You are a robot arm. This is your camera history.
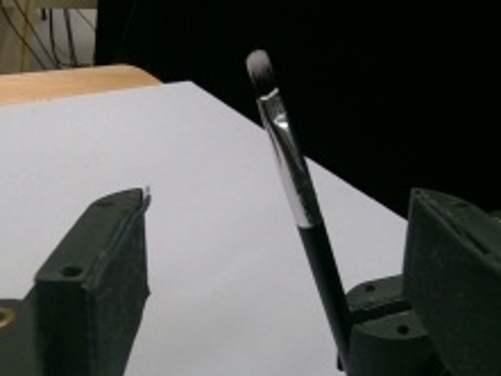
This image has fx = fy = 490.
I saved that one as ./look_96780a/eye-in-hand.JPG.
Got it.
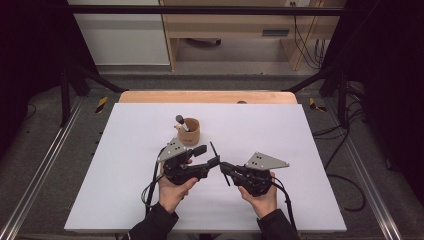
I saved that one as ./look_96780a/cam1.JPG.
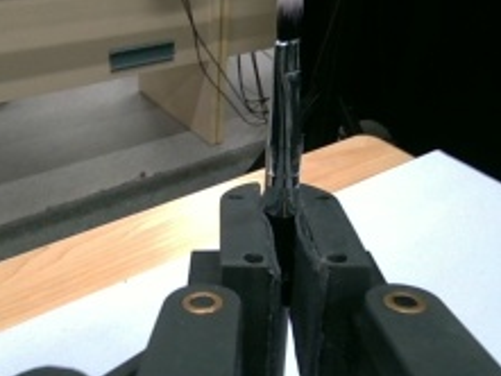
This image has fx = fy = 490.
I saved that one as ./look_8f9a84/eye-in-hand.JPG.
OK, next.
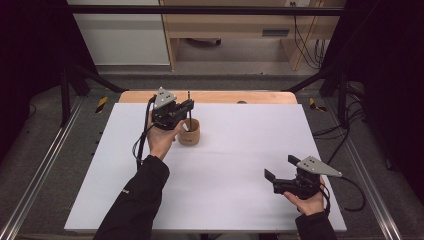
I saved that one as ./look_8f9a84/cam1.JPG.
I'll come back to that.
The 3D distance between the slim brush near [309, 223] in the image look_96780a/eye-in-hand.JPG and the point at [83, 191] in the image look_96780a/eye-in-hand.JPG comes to 301 mm.
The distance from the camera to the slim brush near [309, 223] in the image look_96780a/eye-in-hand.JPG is 102 mm.
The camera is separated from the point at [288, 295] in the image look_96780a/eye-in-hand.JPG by 345 mm.
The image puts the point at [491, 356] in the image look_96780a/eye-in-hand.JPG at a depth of 75 mm.
